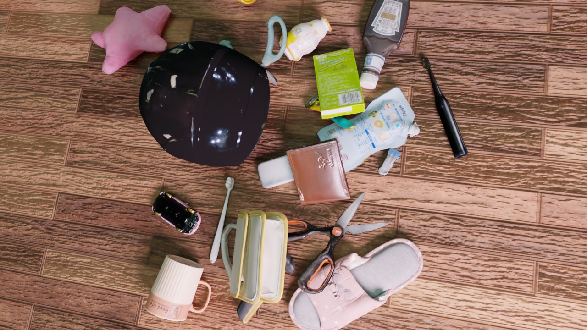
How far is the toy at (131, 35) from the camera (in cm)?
95.5
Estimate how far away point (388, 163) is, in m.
0.816
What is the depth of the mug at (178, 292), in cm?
83.4
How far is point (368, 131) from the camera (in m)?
0.815
